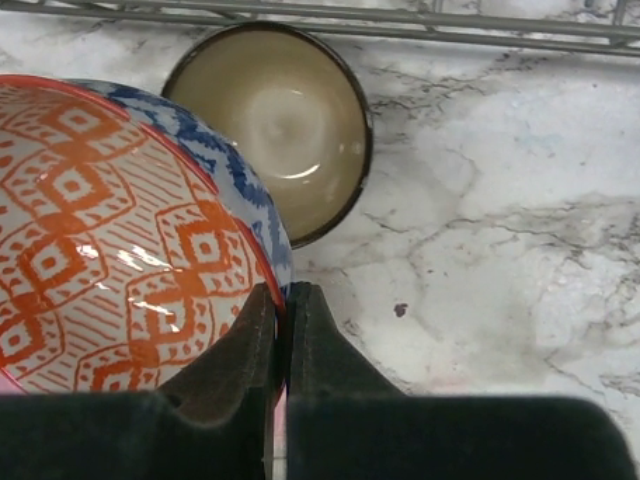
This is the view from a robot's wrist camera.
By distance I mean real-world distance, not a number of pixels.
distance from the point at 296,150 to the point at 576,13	6.4 in
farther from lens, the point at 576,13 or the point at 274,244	The point at 576,13
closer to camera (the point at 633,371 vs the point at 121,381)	The point at 121,381
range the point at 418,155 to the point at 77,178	7.6 in
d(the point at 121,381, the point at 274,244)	3.5 in
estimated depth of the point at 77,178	6.9 in
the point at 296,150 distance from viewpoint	12.5 in
